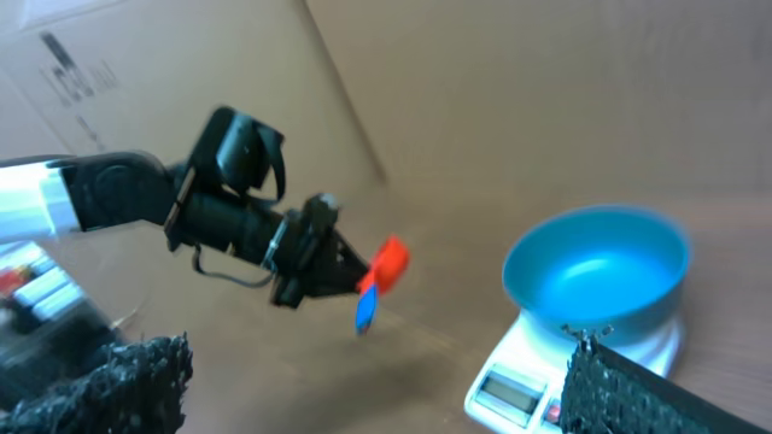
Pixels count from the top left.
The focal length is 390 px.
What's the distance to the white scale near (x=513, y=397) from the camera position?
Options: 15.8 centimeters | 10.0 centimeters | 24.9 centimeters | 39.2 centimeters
39.2 centimeters
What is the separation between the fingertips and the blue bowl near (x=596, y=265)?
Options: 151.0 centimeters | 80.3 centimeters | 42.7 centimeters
42.7 centimeters
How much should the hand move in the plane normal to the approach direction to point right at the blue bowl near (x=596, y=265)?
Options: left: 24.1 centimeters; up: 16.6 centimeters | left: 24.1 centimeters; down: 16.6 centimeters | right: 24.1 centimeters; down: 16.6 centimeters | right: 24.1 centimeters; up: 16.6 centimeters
right: 24.1 centimeters; down: 16.6 centimeters
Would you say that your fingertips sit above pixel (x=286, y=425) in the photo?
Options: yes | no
yes
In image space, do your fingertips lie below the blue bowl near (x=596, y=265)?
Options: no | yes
yes
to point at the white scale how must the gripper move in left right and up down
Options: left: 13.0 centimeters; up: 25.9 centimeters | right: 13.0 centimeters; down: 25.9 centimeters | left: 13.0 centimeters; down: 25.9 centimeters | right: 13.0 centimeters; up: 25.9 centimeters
right: 13.0 centimeters; down: 25.9 centimeters
